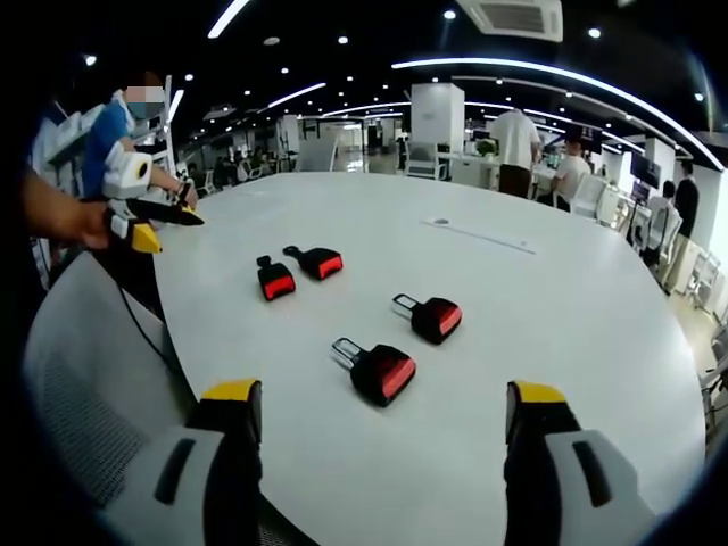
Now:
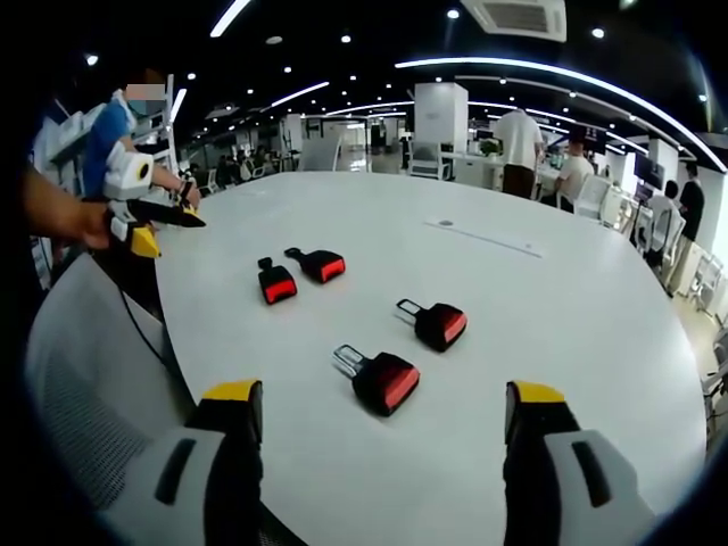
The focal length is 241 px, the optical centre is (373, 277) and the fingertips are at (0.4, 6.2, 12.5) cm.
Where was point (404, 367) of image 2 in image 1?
[400, 358]
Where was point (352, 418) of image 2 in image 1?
[350, 410]
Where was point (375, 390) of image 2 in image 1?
[372, 381]
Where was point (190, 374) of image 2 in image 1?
[190, 371]
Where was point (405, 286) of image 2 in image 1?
[401, 282]
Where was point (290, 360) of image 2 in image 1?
[289, 354]
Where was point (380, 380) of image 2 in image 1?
[377, 371]
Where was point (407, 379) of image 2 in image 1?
[404, 370]
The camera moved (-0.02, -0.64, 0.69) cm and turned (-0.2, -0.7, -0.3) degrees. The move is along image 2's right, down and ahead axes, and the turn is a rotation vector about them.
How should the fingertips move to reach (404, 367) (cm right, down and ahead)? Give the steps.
In image 1: (400, 358)
Lens distortion: small
Without the rotation = (400, 358) rotated by (0.2, 0.7, 0.3) degrees = (403, 357)
Shift in y = 357 - 367 = -10 px
Pixels from centre = 357 - 277 = 80 px
Depth = (focal length · move down - pixels from centre · move ahead) / shift = (241 · (-0.64) - 80 · 0.69) / (-10) = (-154.24 - 55.2) / (-10) = -209.44 / (-10) = 20.9 cm
Right of the camera ≈ 2.9 cm
Down from the camera ≈ 8.3 cm
Offset = (right, down, depth) - fingertips = (2.9, 8.3, 20.9) - (0.4, 6.2, 12.5) = (2.5, 2.1, 8.4) cm
Would closing now pinch that exact spot? no
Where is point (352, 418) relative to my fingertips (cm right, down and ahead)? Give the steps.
In image 1: (350, 410)
Lens distortion: too large to triangulate
Depth by eye ≈ 18.8 cm
Right of the camera ≈ -1.9 cm
Down from the camera ≈ 12.5 cm
Offset = (right, down, depth) - fingertips = (-1.9, 12.5, 18.8) - (0.4, 6.2, 12.5) = (-2.3, 6.3, 6.3) cm
Would closing now pinch that exact spot? no
